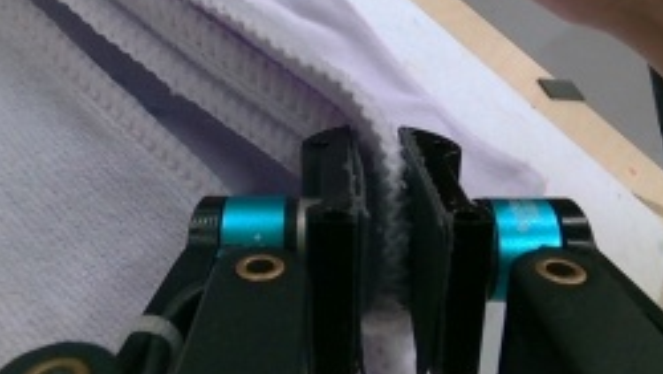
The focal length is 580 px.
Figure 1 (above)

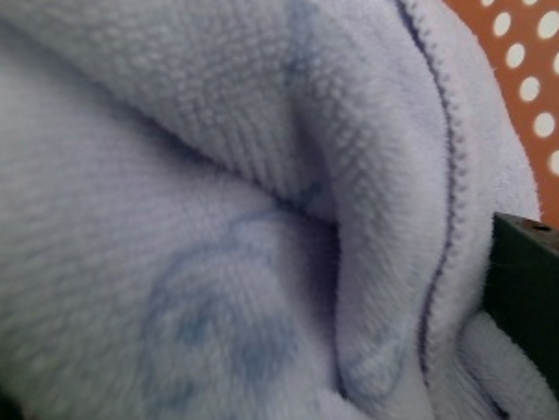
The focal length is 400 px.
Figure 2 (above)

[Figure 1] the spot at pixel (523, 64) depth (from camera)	454mm
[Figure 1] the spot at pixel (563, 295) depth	67mm
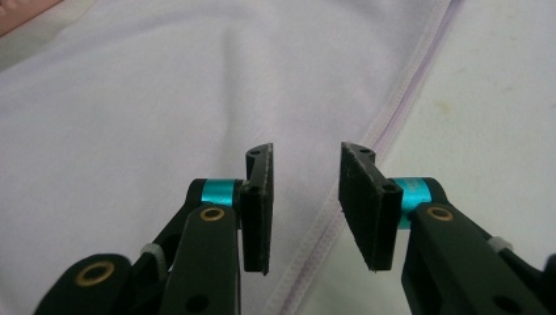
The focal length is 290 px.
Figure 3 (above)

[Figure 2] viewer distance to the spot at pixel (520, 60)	154mm
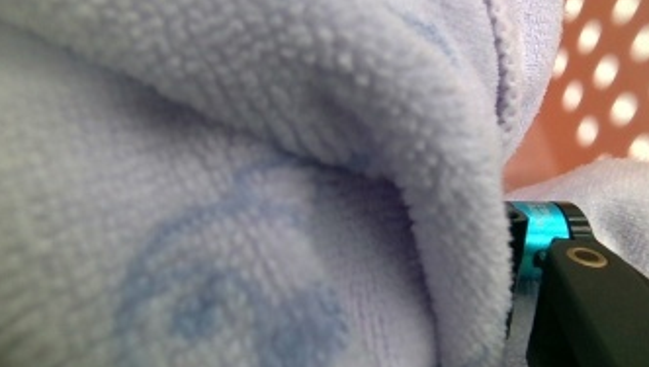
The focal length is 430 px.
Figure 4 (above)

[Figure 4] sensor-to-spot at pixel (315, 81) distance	53mm
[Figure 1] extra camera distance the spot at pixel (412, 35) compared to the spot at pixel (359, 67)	69mm
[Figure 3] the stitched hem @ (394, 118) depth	161mm
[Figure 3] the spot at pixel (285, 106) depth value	184mm
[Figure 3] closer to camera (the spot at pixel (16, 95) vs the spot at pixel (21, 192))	The spot at pixel (21, 192)
